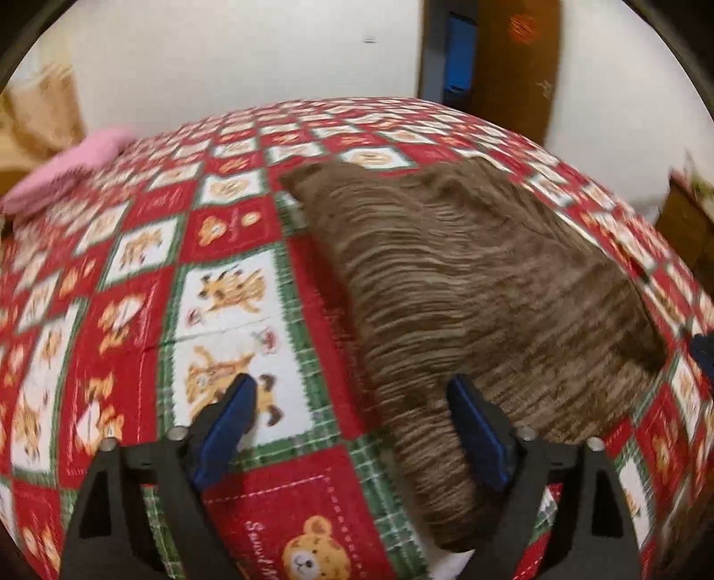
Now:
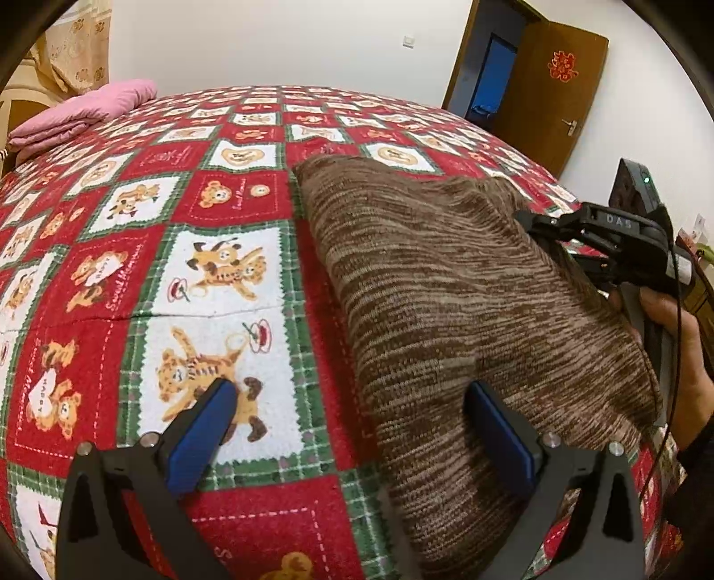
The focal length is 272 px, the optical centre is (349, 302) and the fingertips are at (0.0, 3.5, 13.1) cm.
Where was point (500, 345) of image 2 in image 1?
[486, 317]
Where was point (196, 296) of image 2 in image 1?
[210, 318]
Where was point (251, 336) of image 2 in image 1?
[260, 342]
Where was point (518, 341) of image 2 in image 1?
[503, 311]
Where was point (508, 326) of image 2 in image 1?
[493, 299]
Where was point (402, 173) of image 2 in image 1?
[379, 174]
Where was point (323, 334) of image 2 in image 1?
[320, 331]
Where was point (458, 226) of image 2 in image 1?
[440, 214]
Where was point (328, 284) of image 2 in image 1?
[319, 290]
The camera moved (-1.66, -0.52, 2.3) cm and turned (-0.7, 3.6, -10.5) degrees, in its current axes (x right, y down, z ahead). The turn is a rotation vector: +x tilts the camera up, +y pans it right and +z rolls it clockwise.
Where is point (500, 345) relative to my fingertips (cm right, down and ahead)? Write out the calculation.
Same point in image 1: (486, 317)
Lens distortion: too large to triangulate
Depth: about 11.6 cm
Right of the camera: about 7.3 cm
Down from the camera: about 2.1 cm
Offset = (right, down, depth) - fingertips = (7.3, 2.1, 11.6) - (0.0, 3.5, 13.1) = (7.3, -1.4, -1.5) cm
Would the fingertips close on that exact spot? no
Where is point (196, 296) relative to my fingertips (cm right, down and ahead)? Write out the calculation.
Same point in image 1: (210, 318)
Lens distortion: too large to triangulate
Depth: about 13.2 cm
Right of the camera: about -8.4 cm
Down from the camera: about -0.3 cm
Offset = (right, down, depth) - fingertips = (-8.4, -0.3, 13.2) - (0.0, 3.5, 13.1) = (-8.4, -3.8, 0.1) cm
Would the fingertips close on that exact spot? no
